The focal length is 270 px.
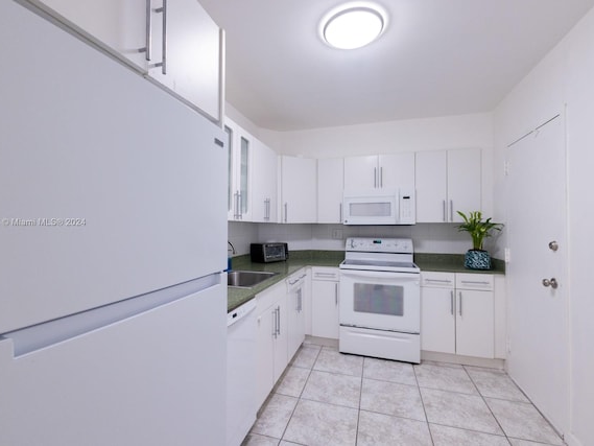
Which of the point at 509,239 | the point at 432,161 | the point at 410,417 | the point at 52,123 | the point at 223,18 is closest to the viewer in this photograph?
the point at 52,123

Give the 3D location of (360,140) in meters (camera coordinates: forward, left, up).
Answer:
(3.22, -0.73, 0.96)

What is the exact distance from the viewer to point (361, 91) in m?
2.38

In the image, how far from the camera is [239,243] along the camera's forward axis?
290cm

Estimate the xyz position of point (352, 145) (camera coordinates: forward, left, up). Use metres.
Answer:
(3.25, -0.64, 0.91)

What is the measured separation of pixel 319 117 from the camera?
2.98m

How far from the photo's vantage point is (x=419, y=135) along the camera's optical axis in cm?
306

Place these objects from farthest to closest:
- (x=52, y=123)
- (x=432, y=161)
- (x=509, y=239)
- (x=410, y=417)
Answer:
(x=432, y=161) → (x=509, y=239) → (x=410, y=417) → (x=52, y=123)

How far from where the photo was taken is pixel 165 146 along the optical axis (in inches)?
29.2

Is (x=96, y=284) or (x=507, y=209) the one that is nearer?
(x=96, y=284)

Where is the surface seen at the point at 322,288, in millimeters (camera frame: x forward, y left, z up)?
(2853, -254, -684)

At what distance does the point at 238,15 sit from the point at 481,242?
2.73 meters

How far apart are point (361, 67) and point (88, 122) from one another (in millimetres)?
1955

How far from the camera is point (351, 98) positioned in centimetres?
252

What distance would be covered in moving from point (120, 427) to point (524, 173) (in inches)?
108

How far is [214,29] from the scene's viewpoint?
3.42 feet

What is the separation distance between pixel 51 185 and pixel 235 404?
133cm

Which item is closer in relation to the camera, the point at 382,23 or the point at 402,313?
the point at 382,23

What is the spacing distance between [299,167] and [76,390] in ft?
9.15

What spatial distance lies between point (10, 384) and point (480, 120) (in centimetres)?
363

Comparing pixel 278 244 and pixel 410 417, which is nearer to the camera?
pixel 410 417

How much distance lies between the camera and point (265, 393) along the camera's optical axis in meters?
1.81

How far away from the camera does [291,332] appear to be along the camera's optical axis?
94.2 inches
